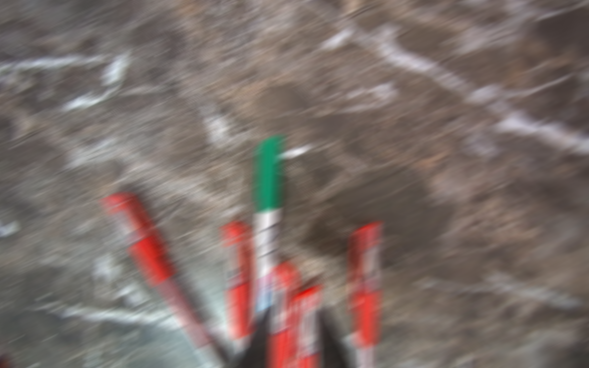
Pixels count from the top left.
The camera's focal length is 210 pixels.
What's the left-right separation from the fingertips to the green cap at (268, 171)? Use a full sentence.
The arm's lateral step to align the jaws with the green cap at (268, 171) is 1.3 cm left.

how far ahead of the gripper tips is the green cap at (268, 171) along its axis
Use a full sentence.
Depth-wise, along the approach, the green cap at (268, 171) lies in front of the fingers by 5.2 cm.

